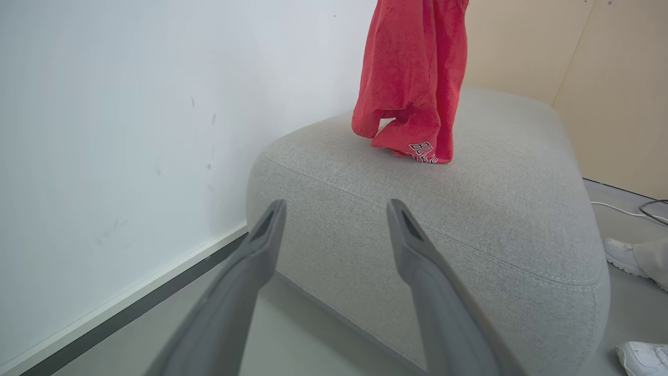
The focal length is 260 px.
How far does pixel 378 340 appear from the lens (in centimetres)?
40.8

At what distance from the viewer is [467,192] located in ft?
1.093

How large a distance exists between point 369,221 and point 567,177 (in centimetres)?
33.7

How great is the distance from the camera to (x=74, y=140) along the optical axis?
32.7cm

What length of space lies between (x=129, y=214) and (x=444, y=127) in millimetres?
528

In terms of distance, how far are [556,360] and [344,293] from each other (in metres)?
0.265

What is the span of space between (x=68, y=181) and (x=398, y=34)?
0.490 metres

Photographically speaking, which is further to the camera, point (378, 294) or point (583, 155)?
point (583, 155)

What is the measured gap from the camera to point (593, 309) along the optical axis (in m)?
0.251

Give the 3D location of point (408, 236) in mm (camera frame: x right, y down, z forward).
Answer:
(28, 15, 98)

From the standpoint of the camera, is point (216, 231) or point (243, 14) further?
point (216, 231)

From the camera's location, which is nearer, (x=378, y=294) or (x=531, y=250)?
(x=531, y=250)

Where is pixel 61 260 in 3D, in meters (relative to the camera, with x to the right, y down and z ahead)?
(-0.418, 0.095, 0.356)

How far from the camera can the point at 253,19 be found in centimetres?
48.2

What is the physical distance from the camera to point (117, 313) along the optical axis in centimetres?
44.3

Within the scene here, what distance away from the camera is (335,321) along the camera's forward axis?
51.8 centimetres

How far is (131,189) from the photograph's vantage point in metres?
0.408

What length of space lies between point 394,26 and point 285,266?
401 millimetres

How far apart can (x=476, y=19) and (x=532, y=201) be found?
1.260m

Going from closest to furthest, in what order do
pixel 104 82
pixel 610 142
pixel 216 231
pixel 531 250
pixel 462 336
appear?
pixel 462 336
pixel 531 250
pixel 104 82
pixel 216 231
pixel 610 142

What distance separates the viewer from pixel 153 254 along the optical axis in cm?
47.4

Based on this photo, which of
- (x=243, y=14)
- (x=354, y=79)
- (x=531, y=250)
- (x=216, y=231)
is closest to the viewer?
(x=531, y=250)

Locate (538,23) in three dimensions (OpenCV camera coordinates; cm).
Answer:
(89.2, -77.7, 105.6)
